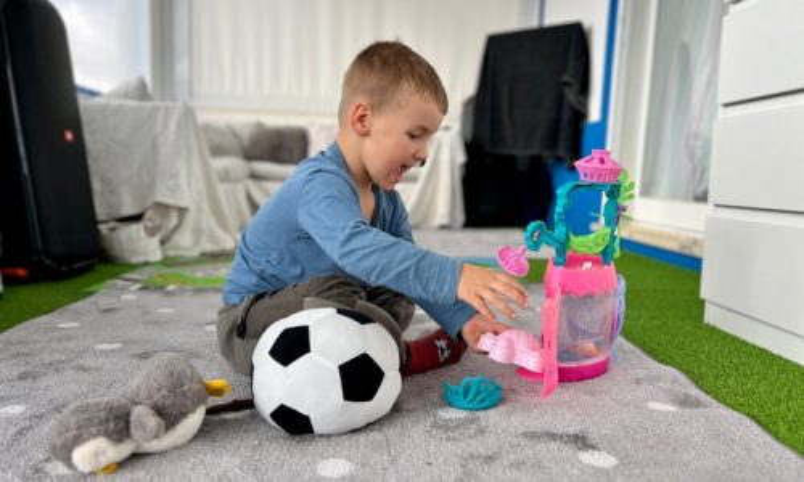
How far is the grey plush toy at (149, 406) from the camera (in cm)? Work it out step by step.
Opposite edges: (74, 470), (224, 379)
True size ~ 20.1 cm
Apparent size = sqrt((224 - 74)**2 + (470 - 379)**2) = 175 px
Focal length ~ 610 px
Depth = focal length * true size / apparent size = 610 * 20.1 / 175 = 70.1 cm
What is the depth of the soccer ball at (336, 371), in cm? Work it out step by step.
Opposite edges: (251, 371), (400, 371)
True size ~ 19.1 cm
Apparent size = 400 - 251 = 149 px
Depth = focal length * true size / apparent size = 610 * 19.1 / 149 = 78.2 cm
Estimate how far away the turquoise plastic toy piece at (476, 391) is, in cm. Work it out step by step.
Opposite edges: (443, 396), (503, 391)
True size ~ 9.0 cm
Apparent size = sqrt((503 - 443)**2 + (396 - 391)**2) = 60 px
Depth = focal length * true size / apparent size = 610 * 9.0 / 60 = 91.5 cm
